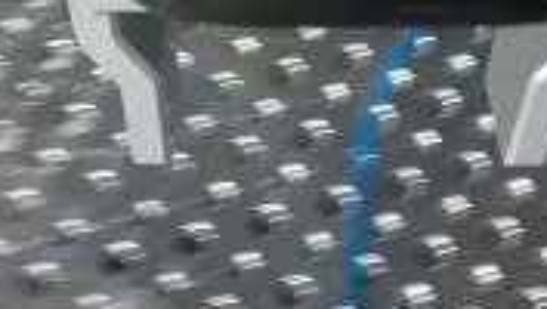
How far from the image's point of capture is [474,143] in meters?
0.26

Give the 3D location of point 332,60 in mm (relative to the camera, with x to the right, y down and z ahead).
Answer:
(17, -27, 267)

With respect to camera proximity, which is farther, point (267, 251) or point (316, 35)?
point (316, 35)

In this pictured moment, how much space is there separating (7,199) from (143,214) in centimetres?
3.4

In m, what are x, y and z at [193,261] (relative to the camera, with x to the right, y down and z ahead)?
(-0.020, 0.027, 0.241)

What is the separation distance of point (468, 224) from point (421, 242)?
0.048 feet

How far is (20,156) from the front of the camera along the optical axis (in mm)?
243

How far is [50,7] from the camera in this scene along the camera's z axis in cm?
25.9

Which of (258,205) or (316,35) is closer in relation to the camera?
(258,205)

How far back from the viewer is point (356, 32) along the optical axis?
0.27 meters

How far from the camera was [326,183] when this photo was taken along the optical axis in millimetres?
253

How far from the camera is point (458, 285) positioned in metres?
0.25

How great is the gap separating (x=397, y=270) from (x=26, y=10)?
0.12 metres

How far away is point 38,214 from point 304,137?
0.07 m

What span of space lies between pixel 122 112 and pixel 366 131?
6.7cm

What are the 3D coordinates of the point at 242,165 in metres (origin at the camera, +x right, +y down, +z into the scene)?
(-0.008, 0.003, 0.251)

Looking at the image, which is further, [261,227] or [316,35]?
[316,35]

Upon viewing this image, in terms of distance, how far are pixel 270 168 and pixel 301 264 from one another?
2.7 cm

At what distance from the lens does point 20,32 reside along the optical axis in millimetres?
255

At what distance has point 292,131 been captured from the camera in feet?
0.84

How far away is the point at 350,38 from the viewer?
0.887 ft
